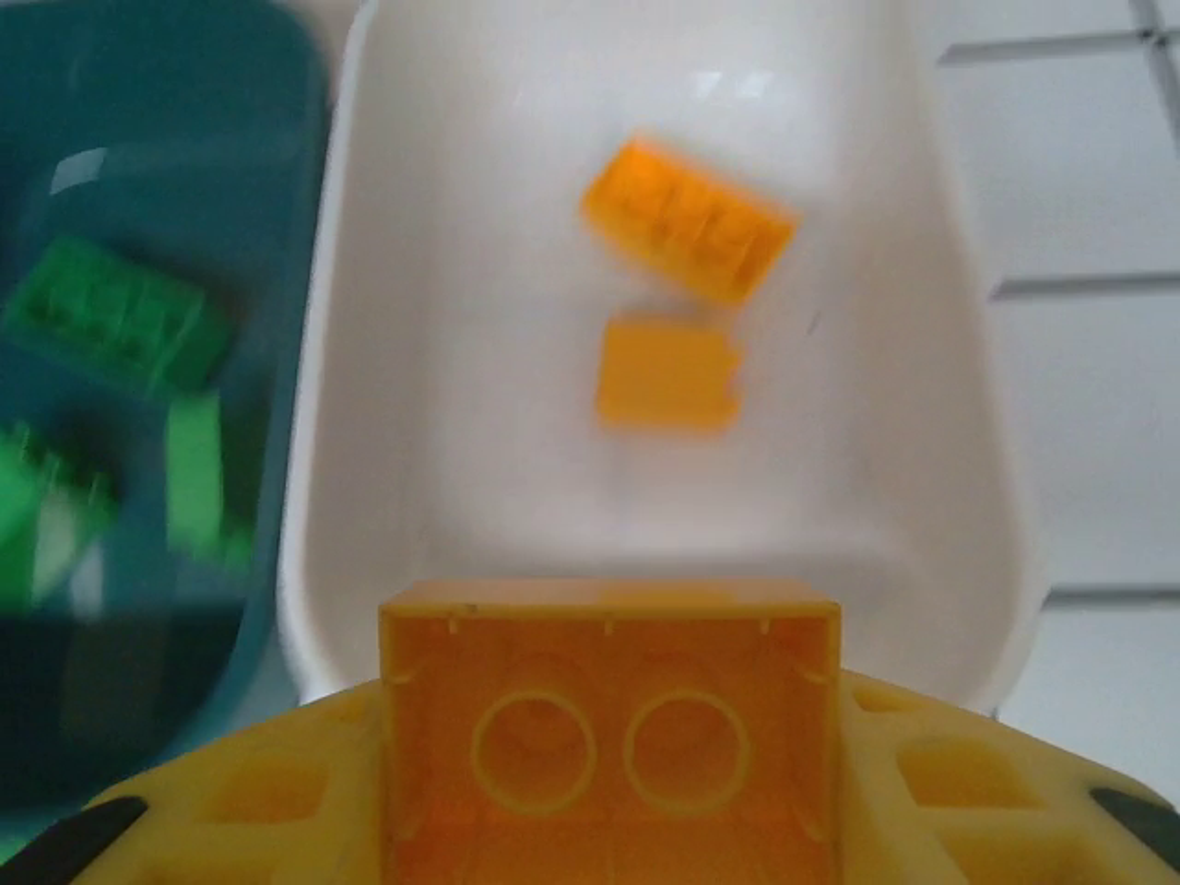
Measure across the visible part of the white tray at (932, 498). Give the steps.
Physical size ~ 16.0 cm
Edge pixels: (305, 346), (987, 357)
Size in the image = sqrt((987 - 305)**2 + (357 - 346)**2) = 682 px
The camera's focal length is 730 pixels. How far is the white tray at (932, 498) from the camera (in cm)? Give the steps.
Depth = focal length * physical size / size in the image = 730 * 16.0 / 682 = 17.1 cm
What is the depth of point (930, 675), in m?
0.156
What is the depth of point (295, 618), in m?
0.156
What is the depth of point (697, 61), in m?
0.255
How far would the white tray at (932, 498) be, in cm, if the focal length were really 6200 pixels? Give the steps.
Depth = focal length * physical size / size in the image = 6200 * 16.0 / 682 = 145.5 cm
